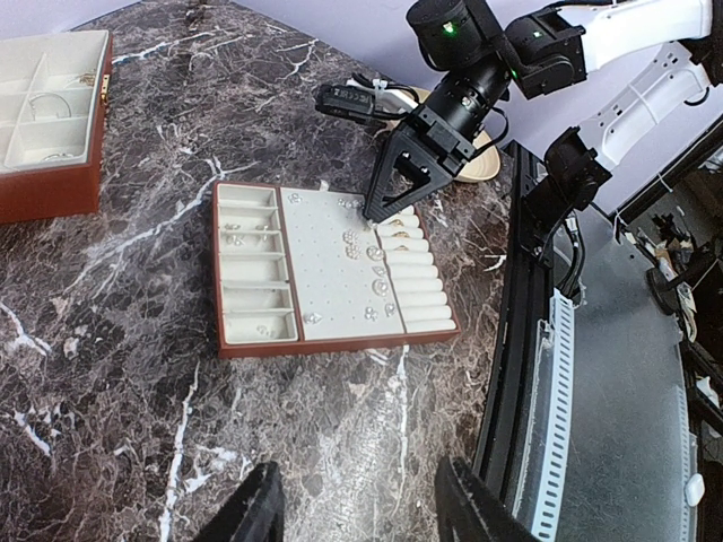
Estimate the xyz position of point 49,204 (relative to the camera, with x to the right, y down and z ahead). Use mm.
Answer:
(-250, -56, 250)

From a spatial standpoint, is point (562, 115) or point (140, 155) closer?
point (140, 155)

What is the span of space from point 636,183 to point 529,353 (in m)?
0.53

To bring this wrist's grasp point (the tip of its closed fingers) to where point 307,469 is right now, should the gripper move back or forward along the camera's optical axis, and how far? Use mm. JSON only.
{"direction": "forward", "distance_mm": 160}

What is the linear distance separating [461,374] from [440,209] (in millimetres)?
208

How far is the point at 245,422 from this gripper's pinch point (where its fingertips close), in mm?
186

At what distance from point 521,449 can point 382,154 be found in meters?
0.31

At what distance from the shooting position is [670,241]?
2974 millimetres

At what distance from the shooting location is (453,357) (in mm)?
355

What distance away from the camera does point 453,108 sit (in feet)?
1.06

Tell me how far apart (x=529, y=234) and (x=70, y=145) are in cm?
56.4

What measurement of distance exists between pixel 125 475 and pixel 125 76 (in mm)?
435

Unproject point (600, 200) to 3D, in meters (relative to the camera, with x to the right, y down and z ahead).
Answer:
(0.526, -0.153, 0.698)

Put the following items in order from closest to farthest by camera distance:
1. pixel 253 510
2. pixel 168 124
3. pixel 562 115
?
pixel 253 510
pixel 168 124
pixel 562 115

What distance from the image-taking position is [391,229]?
0.38 metres

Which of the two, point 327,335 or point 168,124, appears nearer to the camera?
point 327,335

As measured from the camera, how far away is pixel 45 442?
7.28 inches

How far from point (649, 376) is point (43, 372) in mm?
753

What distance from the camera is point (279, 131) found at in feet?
1.40

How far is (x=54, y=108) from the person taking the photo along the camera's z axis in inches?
11.44

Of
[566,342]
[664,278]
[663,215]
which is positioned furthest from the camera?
[663,215]

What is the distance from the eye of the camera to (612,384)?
1.420 ft

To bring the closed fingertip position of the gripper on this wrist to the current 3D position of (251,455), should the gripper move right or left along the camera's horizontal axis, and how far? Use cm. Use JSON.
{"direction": "left", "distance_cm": 7.2}

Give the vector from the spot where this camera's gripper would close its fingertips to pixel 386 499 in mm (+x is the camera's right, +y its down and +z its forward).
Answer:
(24, 119, 168)

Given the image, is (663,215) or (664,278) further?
(663,215)

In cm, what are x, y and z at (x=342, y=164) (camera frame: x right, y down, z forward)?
(-1.1, -12.5, 43.7)

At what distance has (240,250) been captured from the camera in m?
0.30
